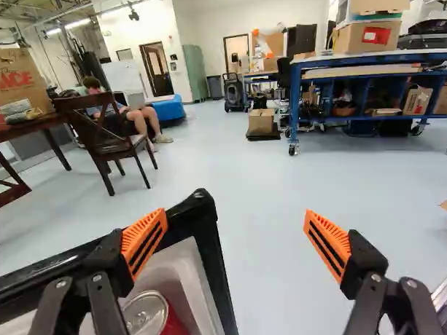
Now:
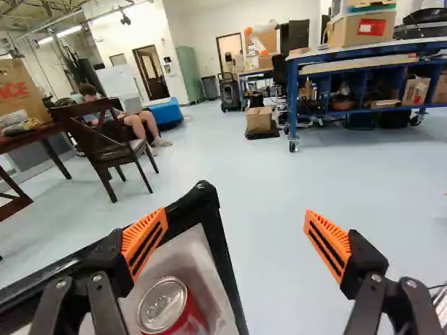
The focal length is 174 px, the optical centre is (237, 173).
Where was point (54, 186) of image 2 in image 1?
[53, 177]
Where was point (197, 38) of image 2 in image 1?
[205, 38]
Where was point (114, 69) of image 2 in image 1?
[120, 64]
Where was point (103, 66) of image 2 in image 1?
[109, 60]
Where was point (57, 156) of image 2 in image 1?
[58, 147]
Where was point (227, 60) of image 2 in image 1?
[233, 60]
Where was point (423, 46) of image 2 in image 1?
[426, 57]
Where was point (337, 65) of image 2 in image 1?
[340, 72]
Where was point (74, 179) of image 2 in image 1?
[74, 170]
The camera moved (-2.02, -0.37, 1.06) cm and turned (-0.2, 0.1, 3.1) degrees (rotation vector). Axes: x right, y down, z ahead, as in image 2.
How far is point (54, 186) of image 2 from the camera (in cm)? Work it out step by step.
In image 1: (53, 177)
Lens distortion: too large to triangulate
Depth by eye ≈ 225.4 cm
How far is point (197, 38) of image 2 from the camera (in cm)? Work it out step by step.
In image 1: (205, 38)
Lens distortion: small
Corrected for the turn = (205, 38) rotated by (0.2, -0.1, -3.1) degrees = (197, 39)
Parallax in y = 39 − 38 = 1 px, too small to triangulate
Depth by eye ≈ 661.0 cm
